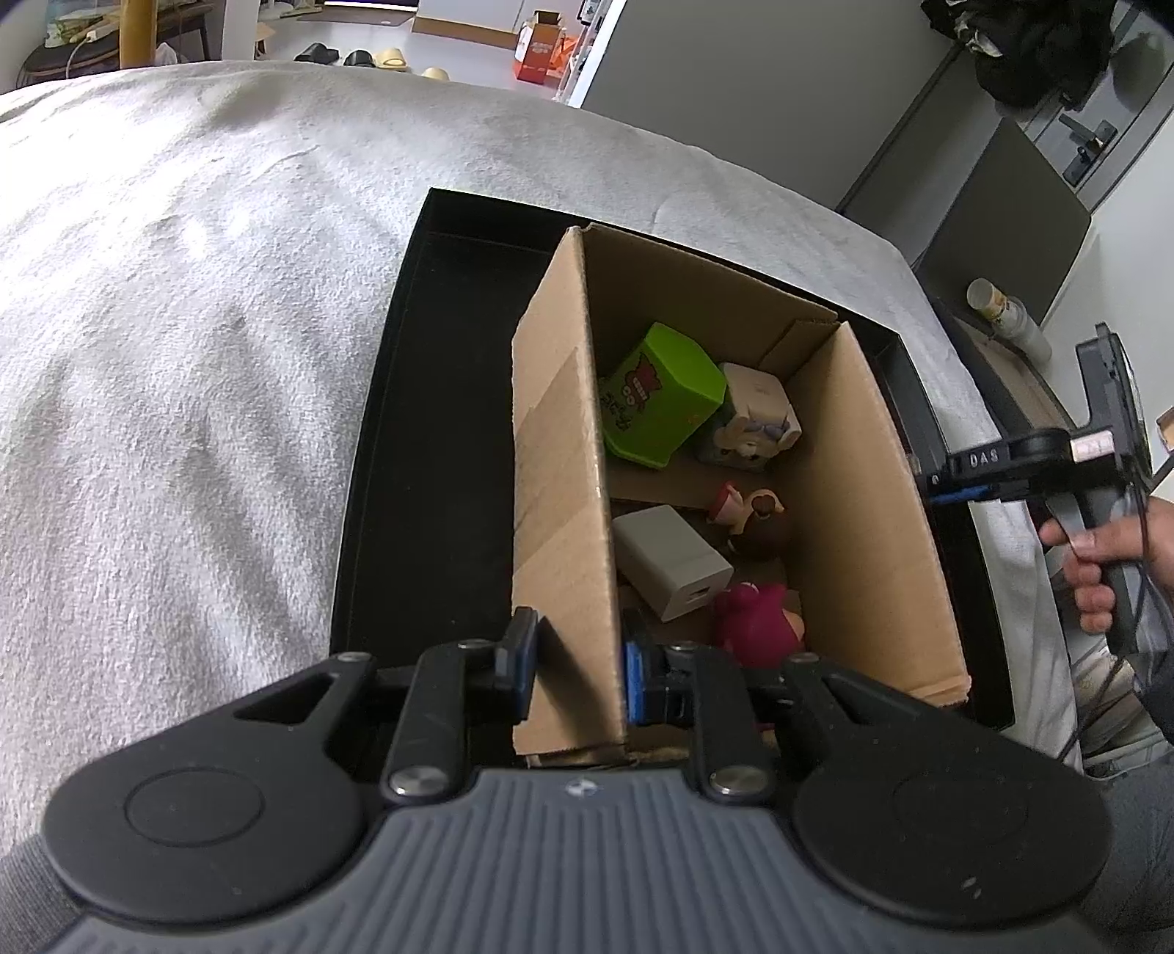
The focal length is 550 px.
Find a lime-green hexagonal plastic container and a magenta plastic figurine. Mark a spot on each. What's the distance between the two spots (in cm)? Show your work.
Lime-green hexagonal plastic container: pixel (666, 385), depth ≈ 23.4 cm
Magenta plastic figurine: pixel (756, 627), depth ≈ 21.4 cm
Gap in the image plane ≈ 10.9 cm
Depth gap = 23.4 - 21.4 = 2.0 cm
Straight-line distance = √(gap in the image plane² + depth gap²) = √(10.9² + 2.0²) = 11.1 cm
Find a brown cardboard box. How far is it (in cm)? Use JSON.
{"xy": [862, 561], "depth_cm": 22.8}
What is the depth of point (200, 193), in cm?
30.5
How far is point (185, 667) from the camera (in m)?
0.168
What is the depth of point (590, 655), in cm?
13.6
